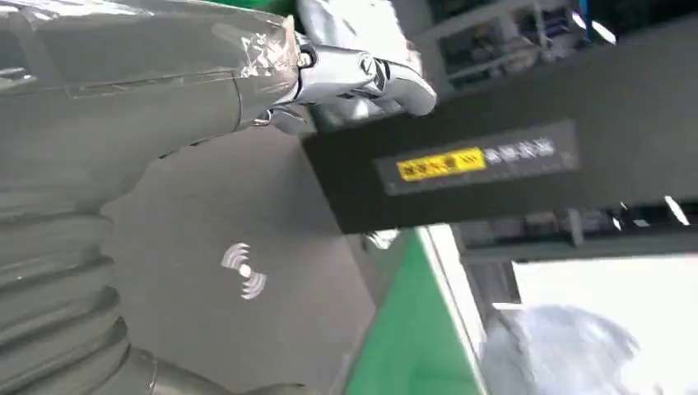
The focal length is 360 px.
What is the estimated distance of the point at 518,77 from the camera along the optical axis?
0.30 m

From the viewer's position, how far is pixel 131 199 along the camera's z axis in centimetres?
24.4

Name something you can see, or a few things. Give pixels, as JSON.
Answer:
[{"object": "plate", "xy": [248, 271]}]

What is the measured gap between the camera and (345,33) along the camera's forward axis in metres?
0.44

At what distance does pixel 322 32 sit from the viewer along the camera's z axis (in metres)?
0.43
